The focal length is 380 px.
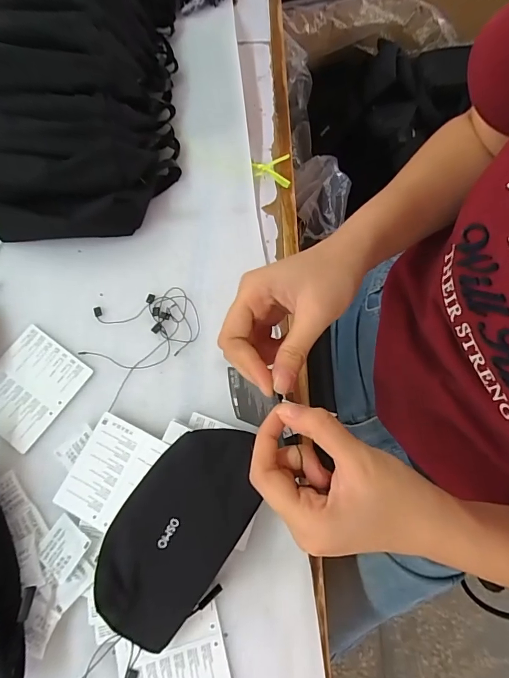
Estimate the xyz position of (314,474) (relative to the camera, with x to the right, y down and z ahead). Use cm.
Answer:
(3.6, 8.1, 23.0)

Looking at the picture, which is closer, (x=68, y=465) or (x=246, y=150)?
(x=68, y=465)

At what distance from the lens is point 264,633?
34.2 cm

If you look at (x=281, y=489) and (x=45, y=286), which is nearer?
(x=281, y=489)

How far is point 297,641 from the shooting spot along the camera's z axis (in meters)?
0.341

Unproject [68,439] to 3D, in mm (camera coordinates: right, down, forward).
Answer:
(-183, 98, 384)

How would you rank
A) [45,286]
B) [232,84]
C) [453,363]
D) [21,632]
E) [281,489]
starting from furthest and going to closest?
[232,84], [45,286], [21,632], [453,363], [281,489]

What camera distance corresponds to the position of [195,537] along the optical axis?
1.028 ft

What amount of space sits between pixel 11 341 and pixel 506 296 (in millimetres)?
454

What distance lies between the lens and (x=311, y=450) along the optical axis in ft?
0.778

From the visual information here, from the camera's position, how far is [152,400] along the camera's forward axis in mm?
390

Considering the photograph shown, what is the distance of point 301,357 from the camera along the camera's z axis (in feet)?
0.797

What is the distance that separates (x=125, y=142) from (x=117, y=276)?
14.5 centimetres

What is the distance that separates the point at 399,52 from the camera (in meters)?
0.818

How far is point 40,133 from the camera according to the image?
39.3cm

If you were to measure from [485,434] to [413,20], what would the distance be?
0.940m

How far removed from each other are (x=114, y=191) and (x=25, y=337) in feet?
0.598

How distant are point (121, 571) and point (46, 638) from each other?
10.6 centimetres

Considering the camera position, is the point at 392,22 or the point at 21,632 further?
the point at 392,22

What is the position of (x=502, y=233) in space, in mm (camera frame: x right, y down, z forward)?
(149, -64, 222)

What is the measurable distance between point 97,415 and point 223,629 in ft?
0.727

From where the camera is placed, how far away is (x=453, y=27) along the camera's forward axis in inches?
32.12

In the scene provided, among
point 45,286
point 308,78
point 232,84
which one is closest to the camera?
point 45,286
